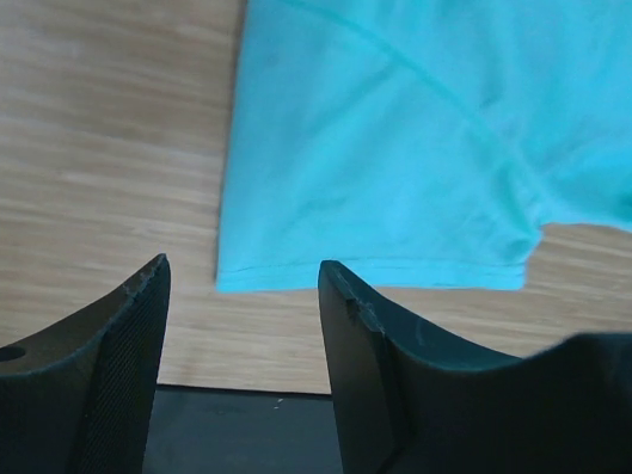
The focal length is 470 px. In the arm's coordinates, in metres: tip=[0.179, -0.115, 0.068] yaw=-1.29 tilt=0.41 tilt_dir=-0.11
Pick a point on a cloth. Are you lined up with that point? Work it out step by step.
Cloth: pixel (439, 87)
Going straight down, the gripper lands at: (224, 184)
Gap right in the picture ≈ 0.091 m
Gap up in the picture ≈ 0.039 m
Picture right, in the arm's axes = (cos(yaw), sin(yaw)) = (cos(-1.29), sin(-1.29)) = (0.277, -0.961)
Picture up, in the arm's axes = (-sin(yaw), cos(yaw)) = (0.961, 0.277)
Move = gap right · picture right + gap up · picture up = 0.091 · (0.277, -0.961) + 0.039 · (0.961, 0.277) = (0.063, -0.077) m
Target = tip + move = (0.179, -0.115) + (0.063, -0.077) = (0.242, -0.192) m
Length of the move = √(0.063² + (-0.077)²) = 0.099 m
Lined up (within 0.02 m)? 0.099 ≥ 0.02, so no
